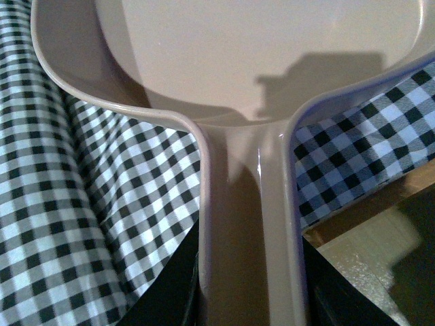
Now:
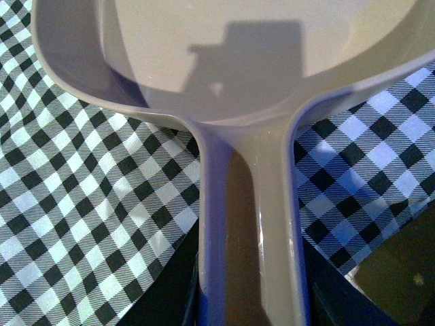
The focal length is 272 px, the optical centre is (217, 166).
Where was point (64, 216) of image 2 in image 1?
[168, 137]
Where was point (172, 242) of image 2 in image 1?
hidden
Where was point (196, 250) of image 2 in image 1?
on the gripper
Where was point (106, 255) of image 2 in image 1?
[192, 161]
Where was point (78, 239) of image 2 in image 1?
[176, 151]
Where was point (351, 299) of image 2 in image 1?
on the gripper
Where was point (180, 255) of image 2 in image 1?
on the gripper
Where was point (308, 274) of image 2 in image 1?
on the gripper
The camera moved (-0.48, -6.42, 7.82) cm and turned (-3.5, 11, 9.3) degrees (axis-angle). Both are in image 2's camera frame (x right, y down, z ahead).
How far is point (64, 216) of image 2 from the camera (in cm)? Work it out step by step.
In image 1: (168, 137)
Lens distortion: small
Corrected for the turn = (168, 137) rotated by (3.5, -11, -9.3) degrees = (105, 131)
Parallax in y = 131 - 216 = -85 px
Pixels from centre = 131 - 166 = -35 px
Depth = (focal length * move down - pixels from centre * move ahead) / parallax = (272 * (-6.42) - (-35) * 7.82) / (-85) = (-1746.24 - (-273.7)) / (-85) = -1472.54 / (-85) = 17.3 cm
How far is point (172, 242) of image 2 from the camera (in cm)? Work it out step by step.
In image 1: hidden, so can't triangulate
Depth: about 14.9 cm
